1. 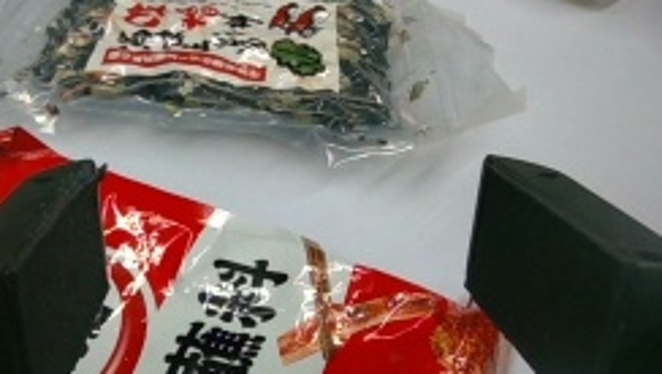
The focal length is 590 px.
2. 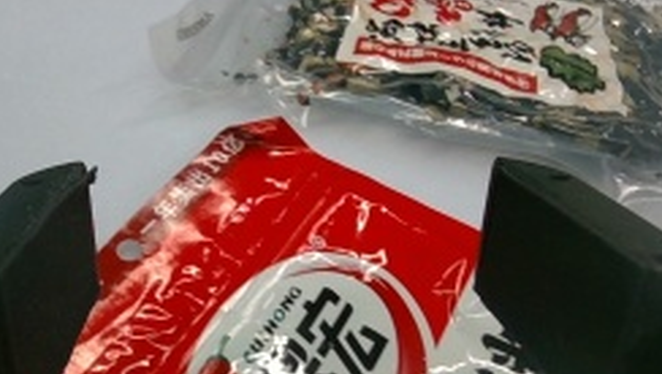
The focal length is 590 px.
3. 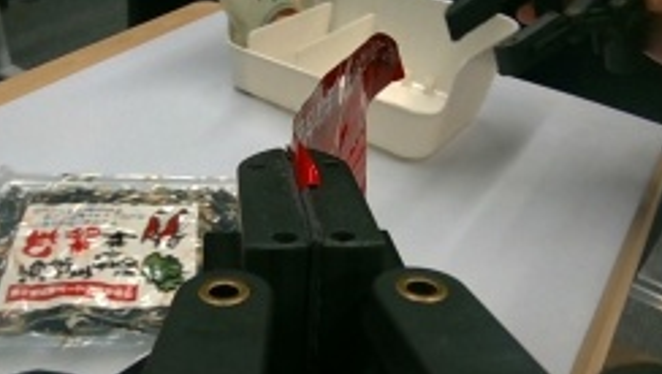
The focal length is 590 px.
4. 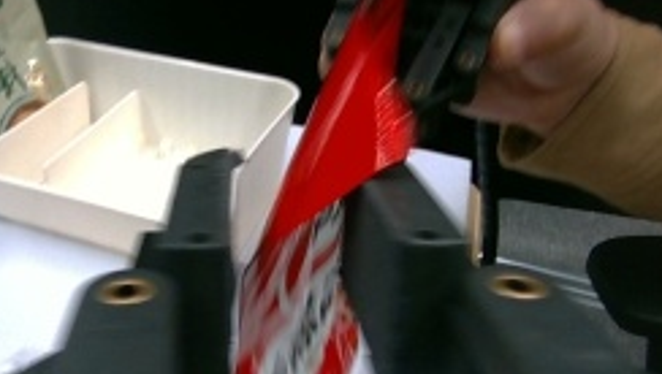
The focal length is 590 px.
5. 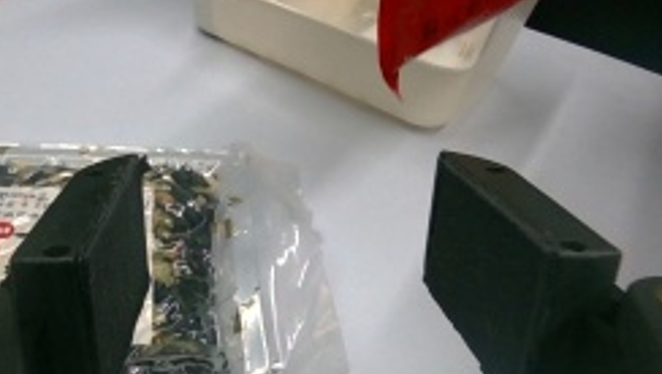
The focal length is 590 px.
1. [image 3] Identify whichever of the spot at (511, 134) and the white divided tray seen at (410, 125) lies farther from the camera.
spot at (511, 134)
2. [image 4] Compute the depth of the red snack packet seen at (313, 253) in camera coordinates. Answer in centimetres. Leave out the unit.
11.7
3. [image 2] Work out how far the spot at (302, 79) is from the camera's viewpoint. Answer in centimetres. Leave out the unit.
24.8
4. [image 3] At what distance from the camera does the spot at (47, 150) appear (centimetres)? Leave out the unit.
46.6
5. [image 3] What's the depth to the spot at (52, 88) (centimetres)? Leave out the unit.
55.1
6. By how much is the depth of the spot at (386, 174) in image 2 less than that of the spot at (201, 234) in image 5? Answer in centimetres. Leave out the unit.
5.2
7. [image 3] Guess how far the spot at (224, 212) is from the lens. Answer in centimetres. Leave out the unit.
41.1
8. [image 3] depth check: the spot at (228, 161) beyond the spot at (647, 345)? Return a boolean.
False
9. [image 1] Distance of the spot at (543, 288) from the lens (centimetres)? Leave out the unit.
9.4
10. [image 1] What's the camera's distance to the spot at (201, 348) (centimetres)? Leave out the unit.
17.7
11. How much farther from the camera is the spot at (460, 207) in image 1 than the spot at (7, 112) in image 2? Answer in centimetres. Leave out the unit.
3.5
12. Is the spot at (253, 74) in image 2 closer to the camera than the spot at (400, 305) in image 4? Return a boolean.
False
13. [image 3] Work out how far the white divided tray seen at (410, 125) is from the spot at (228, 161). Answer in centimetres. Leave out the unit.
15.0
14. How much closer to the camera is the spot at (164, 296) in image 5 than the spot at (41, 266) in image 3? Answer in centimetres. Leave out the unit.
9.6
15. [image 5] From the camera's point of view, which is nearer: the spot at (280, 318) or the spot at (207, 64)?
spot at (280, 318)
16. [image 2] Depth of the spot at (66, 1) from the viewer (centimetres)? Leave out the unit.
28.8
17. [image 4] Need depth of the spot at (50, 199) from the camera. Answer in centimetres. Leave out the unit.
38.2
